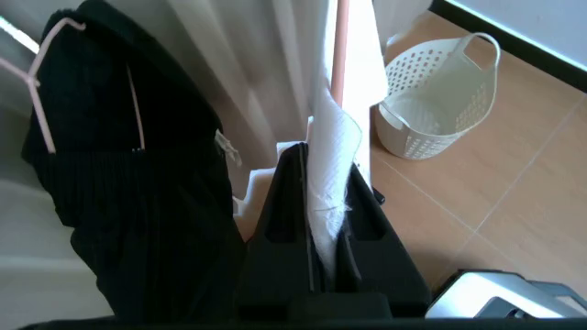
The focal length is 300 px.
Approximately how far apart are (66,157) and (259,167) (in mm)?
997

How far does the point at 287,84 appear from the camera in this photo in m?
0.96

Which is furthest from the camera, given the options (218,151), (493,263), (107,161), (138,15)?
(493,263)

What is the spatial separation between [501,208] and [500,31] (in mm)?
804

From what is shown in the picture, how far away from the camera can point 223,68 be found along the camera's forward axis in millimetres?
706

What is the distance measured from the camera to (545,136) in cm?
125.2

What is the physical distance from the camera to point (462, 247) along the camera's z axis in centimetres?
114.8

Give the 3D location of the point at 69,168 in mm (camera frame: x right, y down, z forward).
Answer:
(-191, 4, 252)

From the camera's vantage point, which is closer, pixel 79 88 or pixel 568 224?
pixel 79 88

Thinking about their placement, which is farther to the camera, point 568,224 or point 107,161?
point 568,224

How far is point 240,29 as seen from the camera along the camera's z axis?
68.3 cm

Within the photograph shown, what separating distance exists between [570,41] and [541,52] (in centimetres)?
9.8

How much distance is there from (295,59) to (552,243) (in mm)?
1164

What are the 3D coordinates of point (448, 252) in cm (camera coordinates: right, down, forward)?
(60.5, 34.8, 115.0)

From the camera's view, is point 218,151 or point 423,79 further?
point 423,79

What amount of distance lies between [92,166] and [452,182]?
1.30m

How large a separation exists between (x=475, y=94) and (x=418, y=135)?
0.30m

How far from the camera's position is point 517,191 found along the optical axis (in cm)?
119.2

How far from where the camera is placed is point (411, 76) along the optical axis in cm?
124.6

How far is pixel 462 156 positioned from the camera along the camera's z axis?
4.198ft

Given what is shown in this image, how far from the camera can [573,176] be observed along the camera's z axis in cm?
117.9

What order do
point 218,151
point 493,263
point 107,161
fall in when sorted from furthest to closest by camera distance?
point 493,263
point 218,151
point 107,161

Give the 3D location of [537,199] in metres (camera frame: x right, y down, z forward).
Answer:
(0.971, 0.144, 1.169)
